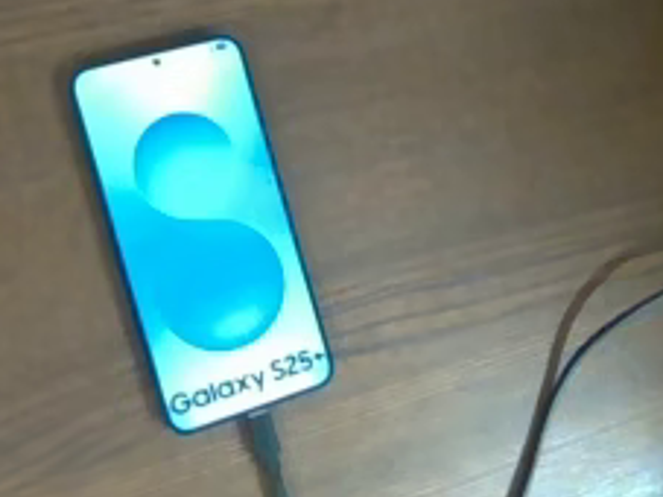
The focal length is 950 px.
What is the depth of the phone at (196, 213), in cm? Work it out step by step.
Real span ~ 15.6 cm
Endpoints: (150, 54), (253, 408)
Apparent span = sqrt((253 - 150)**2 + (408 - 54)**2) = 369 px
Distance = focal length * real span / apparent span = 950 * 15.6 / 369 = 40.2 cm
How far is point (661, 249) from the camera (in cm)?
48.2
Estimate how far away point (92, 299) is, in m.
0.39
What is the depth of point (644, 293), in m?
0.48
